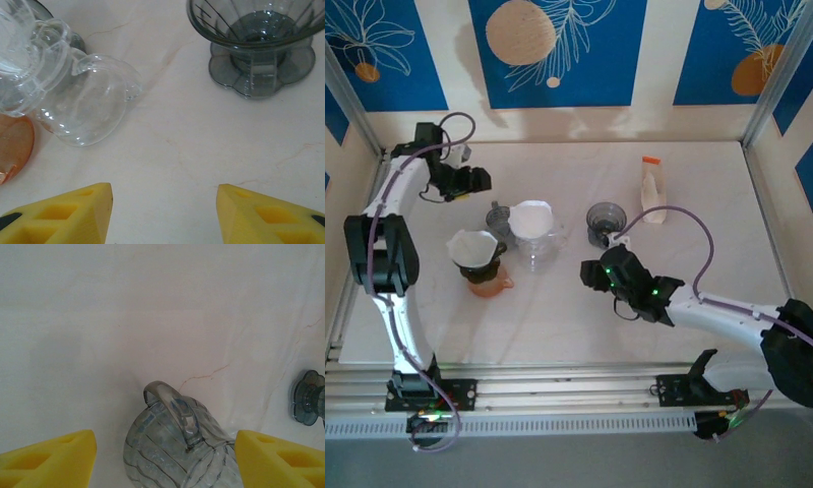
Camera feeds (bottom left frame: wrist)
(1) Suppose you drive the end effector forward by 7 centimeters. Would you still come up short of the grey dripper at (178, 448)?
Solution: no
